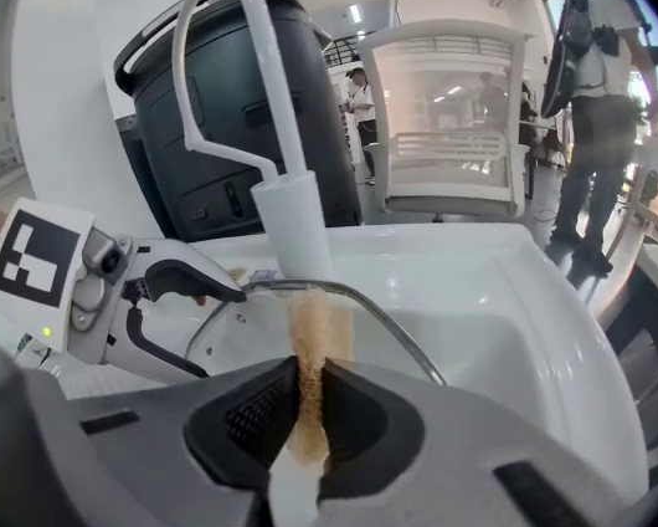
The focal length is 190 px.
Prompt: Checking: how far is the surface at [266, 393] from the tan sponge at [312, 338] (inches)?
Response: 1.4

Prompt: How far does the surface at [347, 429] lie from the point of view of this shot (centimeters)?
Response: 7.5

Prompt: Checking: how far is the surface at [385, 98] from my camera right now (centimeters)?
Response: 43.6

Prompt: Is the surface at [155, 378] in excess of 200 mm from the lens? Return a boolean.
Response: false

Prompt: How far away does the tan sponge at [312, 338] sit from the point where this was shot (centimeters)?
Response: 9.6

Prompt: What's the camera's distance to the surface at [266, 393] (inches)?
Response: 2.7

